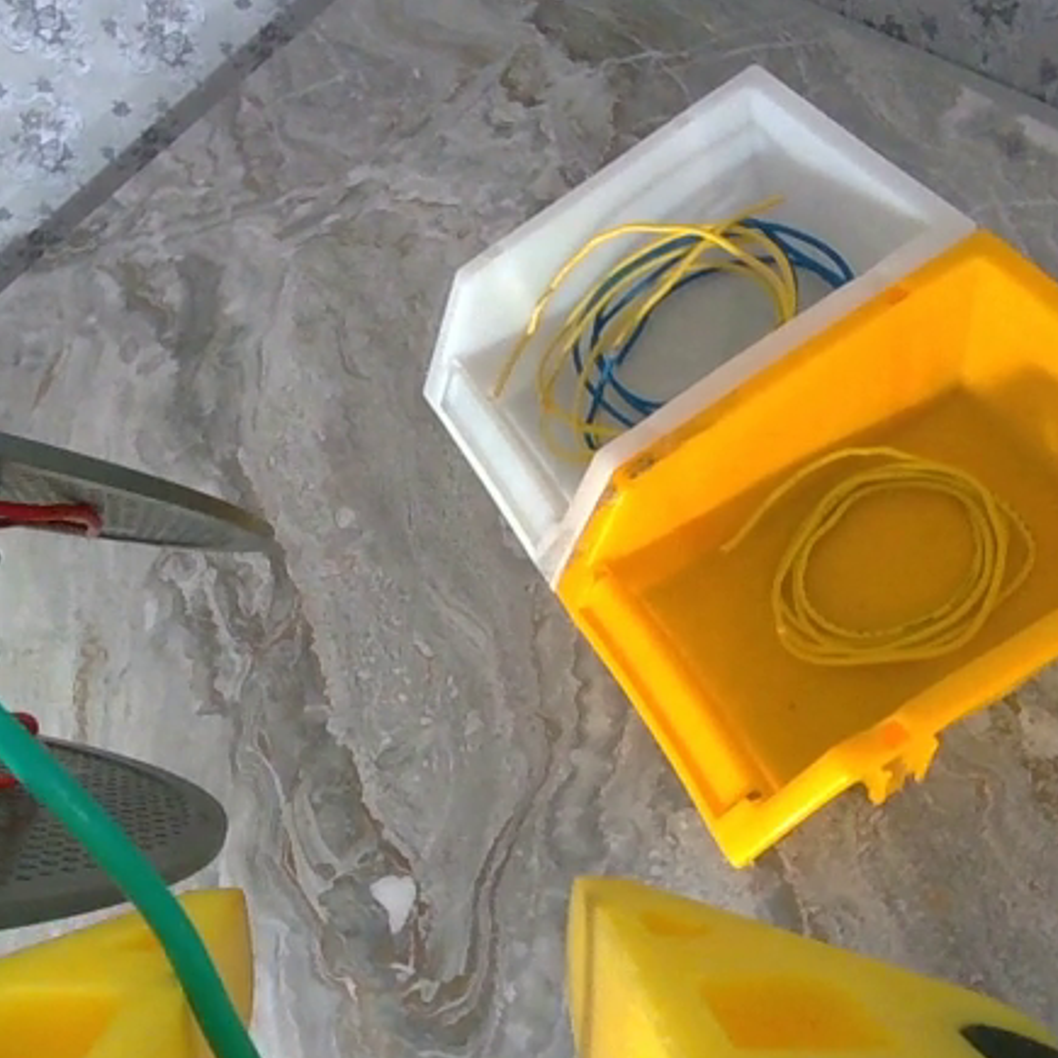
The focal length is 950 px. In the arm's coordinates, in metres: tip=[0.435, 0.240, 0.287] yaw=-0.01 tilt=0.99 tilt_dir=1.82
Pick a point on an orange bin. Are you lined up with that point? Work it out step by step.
Orange bin: pixel (978, 373)
Where the gripper would land if lowered straight down: (712, 1030)
Offset right in the image ≈ 0.131 m
Offset up in the image ≈ 0.207 m
Image right, in the arm's axes = (cos(yaw), sin(yaw)) = (cos(-0.01), sin(-0.01)) = (1.000, -0.010)
Image up, in the arm's axes = (-sin(yaw), cos(yaw)) = (0.010, 1.000)
Move = offset right × image right + offset up × image up = 0.131 × (1.000, -0.010) + 0.207 × (0.010, 1.000) = (0.133, 0.206) m
Goal = tip + move = (0.435, 0.240) + (0.133, 0.206) = (0.568, 0.446) m
Distance to move = √(0.133² + 0.206²) = 0.245 m
Lined up (within 0.02 m)? 0.245 ≥ 0.02, so no
